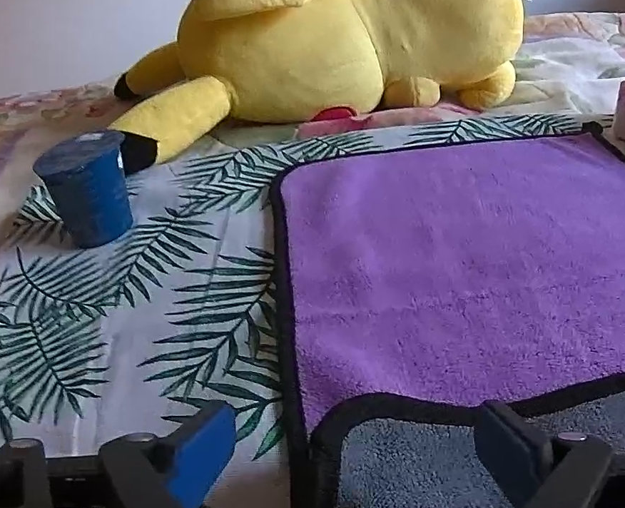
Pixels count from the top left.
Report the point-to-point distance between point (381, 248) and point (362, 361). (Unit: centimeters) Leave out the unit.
9.0
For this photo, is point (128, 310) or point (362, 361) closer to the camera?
point (362, 361)
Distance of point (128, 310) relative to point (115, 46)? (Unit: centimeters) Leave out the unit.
141.0
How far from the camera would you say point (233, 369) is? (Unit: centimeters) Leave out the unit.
24.4
